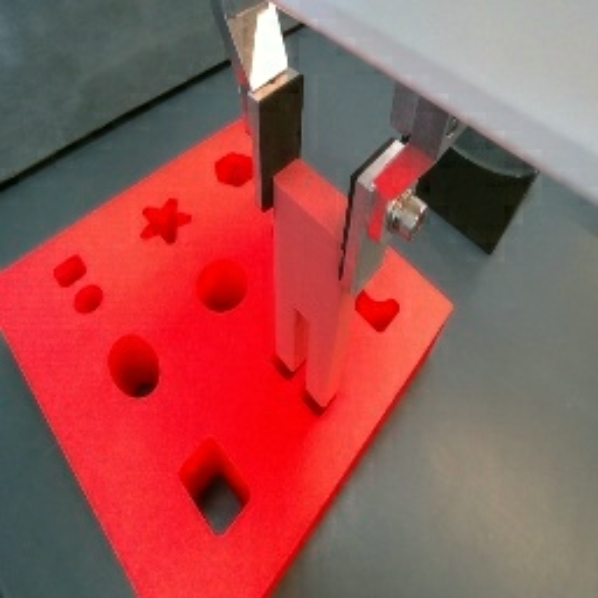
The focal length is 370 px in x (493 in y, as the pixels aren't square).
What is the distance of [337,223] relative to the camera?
0.461 feet

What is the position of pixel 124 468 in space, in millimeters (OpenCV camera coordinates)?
(-88, 66, 191)

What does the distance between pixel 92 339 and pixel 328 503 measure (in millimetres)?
162

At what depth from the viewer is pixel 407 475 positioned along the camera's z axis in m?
0.250

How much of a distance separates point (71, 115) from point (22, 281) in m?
0.197

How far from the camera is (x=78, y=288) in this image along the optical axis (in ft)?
0.793

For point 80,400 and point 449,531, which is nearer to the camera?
point 80,400

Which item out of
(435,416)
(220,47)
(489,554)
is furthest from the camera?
(220,47)

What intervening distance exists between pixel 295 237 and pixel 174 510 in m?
0.120

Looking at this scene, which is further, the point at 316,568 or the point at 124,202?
the point at 124,202

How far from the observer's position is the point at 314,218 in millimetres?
141

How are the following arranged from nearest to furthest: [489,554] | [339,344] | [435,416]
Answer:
[339,344] → [489,554] → [435,416]

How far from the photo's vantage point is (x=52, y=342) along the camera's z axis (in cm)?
22.2

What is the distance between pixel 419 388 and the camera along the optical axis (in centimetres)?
28.2

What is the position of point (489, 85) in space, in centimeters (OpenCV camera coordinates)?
(3.5, -2.8, 6.4)

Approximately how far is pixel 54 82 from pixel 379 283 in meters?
0.356

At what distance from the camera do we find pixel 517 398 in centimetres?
28.4

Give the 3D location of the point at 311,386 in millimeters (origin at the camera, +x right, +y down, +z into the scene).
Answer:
(11, 35, 200)

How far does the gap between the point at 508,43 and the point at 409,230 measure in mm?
50

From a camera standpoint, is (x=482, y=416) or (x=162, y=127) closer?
(x=482, y=416)

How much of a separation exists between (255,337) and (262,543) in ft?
0.297

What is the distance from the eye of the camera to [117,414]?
0.204 m

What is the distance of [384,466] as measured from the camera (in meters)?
0.253
